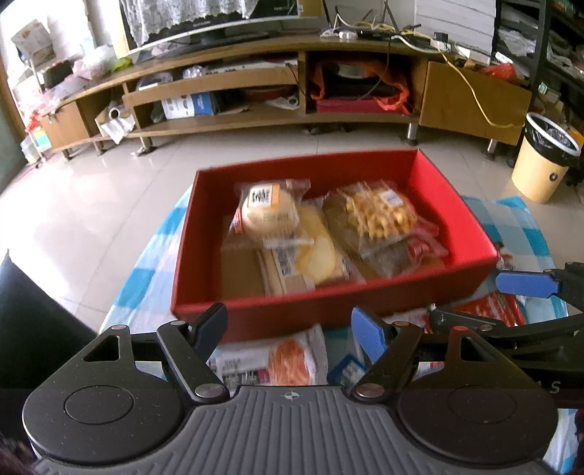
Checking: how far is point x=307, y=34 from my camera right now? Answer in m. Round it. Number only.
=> 0.78
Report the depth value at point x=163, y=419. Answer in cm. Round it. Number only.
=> 5
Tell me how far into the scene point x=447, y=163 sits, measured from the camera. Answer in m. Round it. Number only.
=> 0.85
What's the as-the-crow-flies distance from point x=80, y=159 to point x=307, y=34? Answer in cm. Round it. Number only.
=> 136
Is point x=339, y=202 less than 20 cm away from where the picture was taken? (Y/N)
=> N
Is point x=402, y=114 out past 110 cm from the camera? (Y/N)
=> N
